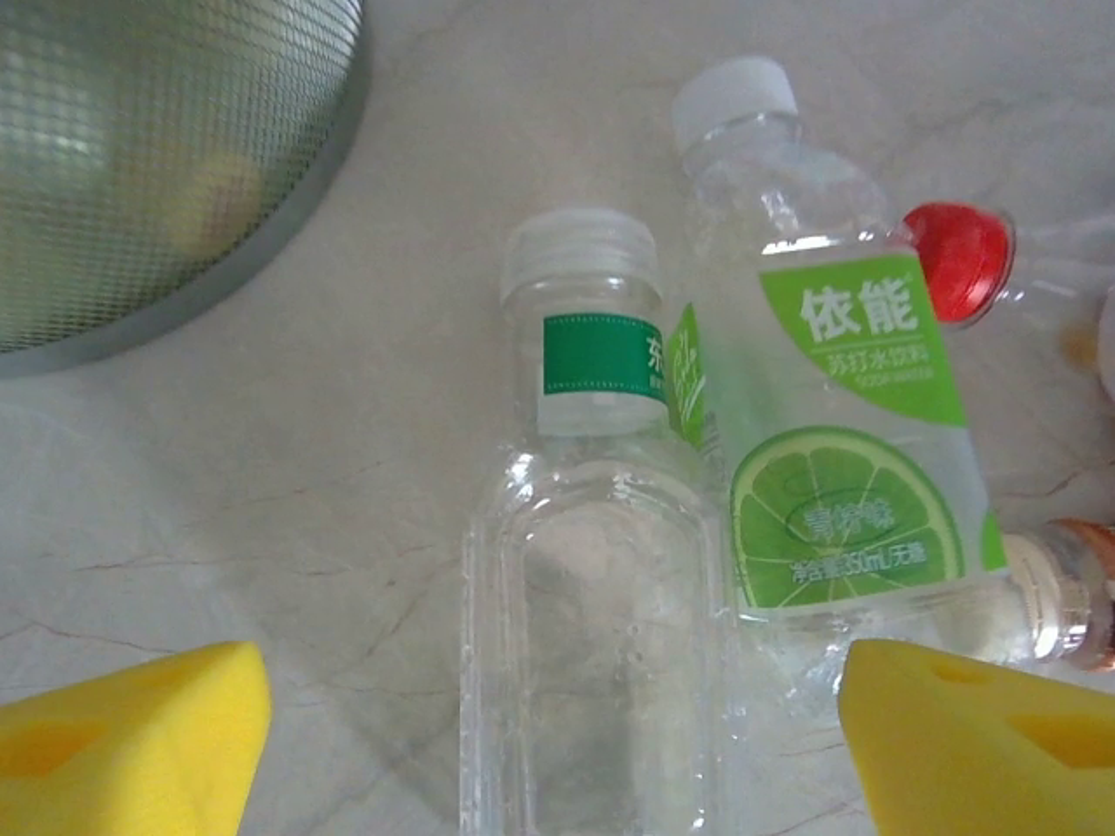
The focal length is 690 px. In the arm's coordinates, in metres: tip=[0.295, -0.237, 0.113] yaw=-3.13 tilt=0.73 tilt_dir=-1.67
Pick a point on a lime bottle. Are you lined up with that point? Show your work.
Lime bottle: pixel (845, 438)
Spot straight below the gripper: (516, 646)
Offset right in the picture ~ 0.066 m
Offset up in the picture ~ 0.043 m
Picture right, in the arm's axes = (cos(yaw), sin(yaw)) = (cos(-3.13), sin(-3.13)) = (-1.000, -0.012)
Picture up, in the arm's axes = (-sin(yaw), cos(yaw)) = (0.012, -1.000)
Move = offset right * picture right + offset up * picture up = 0.066 * (-1.000, -0.012) + 0.043 * (0.012, -1.000) = (-0.065, -0.044) m
Target = tip + move = (0.295, -0.237) + (-0.065, -0.044) = (0.230, -0.281) m
Distance to move = sqrt((-0.065)**2 + (-0.044)**2) = 0.078 m
Lined up (within 0.02 m)? 0.078 >= 0.02, so no
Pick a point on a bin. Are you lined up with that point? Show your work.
Bin: pixel (159, 157)
Spot straight below the gripper: (516, 646)
Offset right in the picture ~ -0.079 m
Offset up in the picture ~ 0.101 m
Picture right, in the arm's axes = (cos(yaw), sin(yaw)) = (cos(-3.13), sin(-3.13)) = (-1.000, -0.012)
Picture up, in the arm's axes = (-sin(yaw), cos(yaw)) = (0.012, -1.000)
Move = offset right * picture right + offset up * picture up = -0.079 * (-1.000, -0.012) + 0.101 * (0.012, -1.000) = (0.080, -0.100) m
Target = tip + move = (0.295, -0.237) + (0.080, -0.100) = (0.375, -0.337) m
Distance to move = sqrt(0.080**2 + (-0.100)**2) = 0.128 m
Lined up (within 0.02 m)? 0.128 >= 0.02, so no
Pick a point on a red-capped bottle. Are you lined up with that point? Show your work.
Red-capped bottle: pixel (962, 262)
Spot straight below the gripper: (516, 646)
Offset right in the picture ~ 0.107 m
Offset up in the picture ~ 0.092 m
Picture right, in the arm's axes = (cos(yaw), sin(yaw)) = (cos(-3.13), sin(-3.13)) = (-1.000, -0.012)
Picture up, in the arm's axes = (-sin(yaw), cos(yaw)) = (0.012, -1.000)
Move = offset right * picture right + offset up * picture up = 0.107 * (-1.000, -0.012) + 0.092 * (0.012, -1.000) = (-0.106, -0.093) m
Target = tip + move = (0.295, -0.237) + (-0.106, -0.093) = (0.189, -0.330) m
Distance to move = sqrt((-0.106)**2 + (-0.093)**2) = 0.141 m
Lined up (within 0.02 m)? 0.141 >= 0.02, so no
